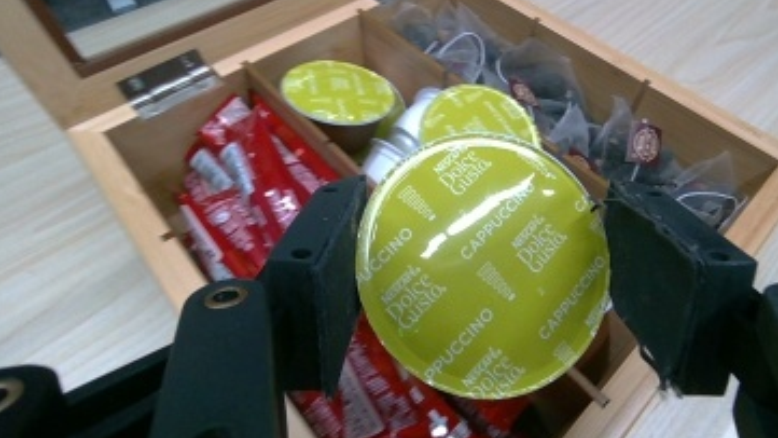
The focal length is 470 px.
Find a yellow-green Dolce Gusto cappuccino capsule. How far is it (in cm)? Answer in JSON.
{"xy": [481, 247], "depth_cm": 8.8}
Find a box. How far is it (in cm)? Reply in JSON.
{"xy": [311, 22], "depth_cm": 25.0}
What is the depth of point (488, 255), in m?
0.09
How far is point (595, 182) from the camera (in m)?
0.20
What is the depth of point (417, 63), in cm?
24.2
